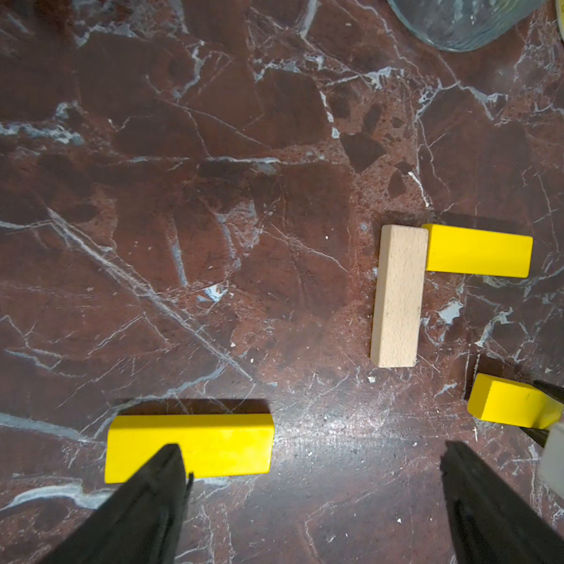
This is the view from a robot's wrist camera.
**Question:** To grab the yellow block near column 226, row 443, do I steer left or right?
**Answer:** Left.

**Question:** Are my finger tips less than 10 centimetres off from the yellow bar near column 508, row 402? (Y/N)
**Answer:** N.

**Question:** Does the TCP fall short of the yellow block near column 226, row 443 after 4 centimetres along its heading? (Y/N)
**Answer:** Y.

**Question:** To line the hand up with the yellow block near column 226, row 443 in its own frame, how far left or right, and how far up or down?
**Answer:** Left by 5.2 centimetres, down by 7.6 centimetres.

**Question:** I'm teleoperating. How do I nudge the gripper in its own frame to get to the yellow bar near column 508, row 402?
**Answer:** Right by 14.6 centimetres, down by 9.5 centimetres, forward by 11.0 centimetres.

